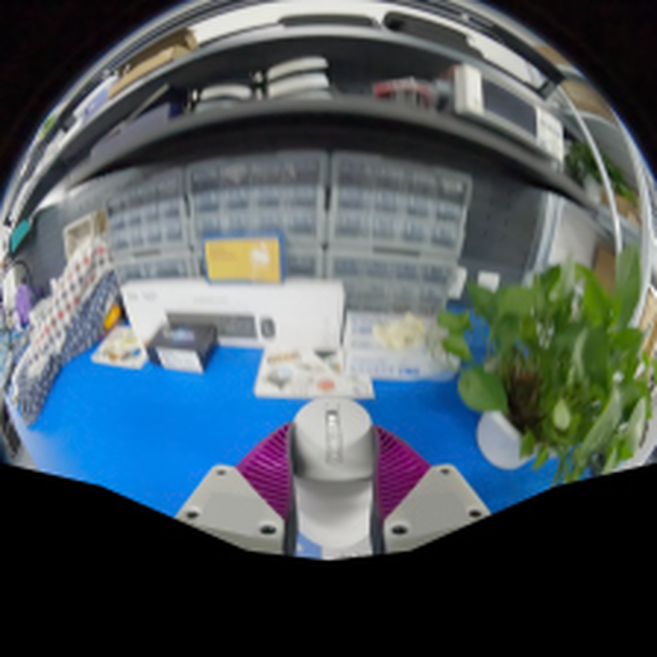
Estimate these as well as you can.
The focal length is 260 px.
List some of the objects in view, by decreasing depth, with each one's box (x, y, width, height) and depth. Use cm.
- white cardboard box: [343, 311, 115, 70]; 44.4 cm
- small black box: [147, 326, 70, 46]; 43.4 cm
- yellow box: [205, 238, 77, 47]; 42.5 cm

